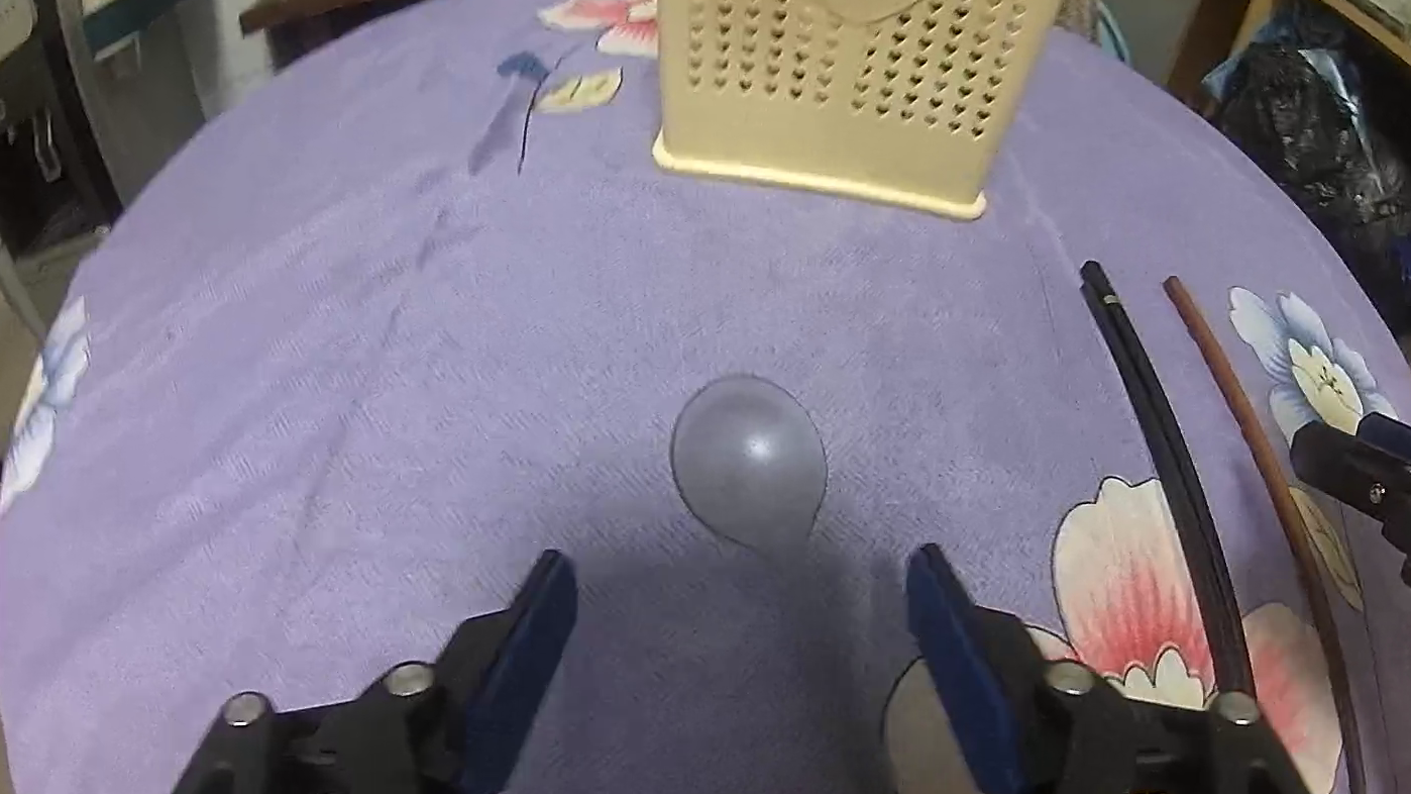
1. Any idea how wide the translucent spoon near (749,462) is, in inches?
1.6 inches
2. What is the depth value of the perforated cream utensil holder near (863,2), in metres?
0.161 metres
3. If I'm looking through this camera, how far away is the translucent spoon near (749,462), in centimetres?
15.1 centimetres
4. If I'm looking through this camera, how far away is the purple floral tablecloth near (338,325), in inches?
6.5 inches
